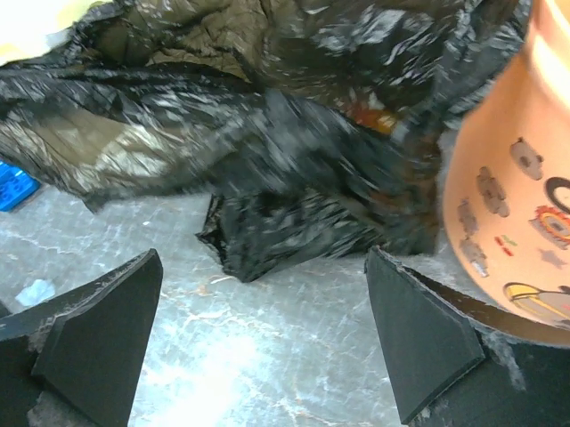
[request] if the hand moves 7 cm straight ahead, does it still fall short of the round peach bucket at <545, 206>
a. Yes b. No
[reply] b.
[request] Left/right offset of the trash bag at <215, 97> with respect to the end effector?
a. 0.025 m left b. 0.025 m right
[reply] a.
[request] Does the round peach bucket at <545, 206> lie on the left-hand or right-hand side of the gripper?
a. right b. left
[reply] a.
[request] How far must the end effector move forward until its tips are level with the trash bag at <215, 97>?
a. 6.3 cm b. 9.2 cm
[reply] b.
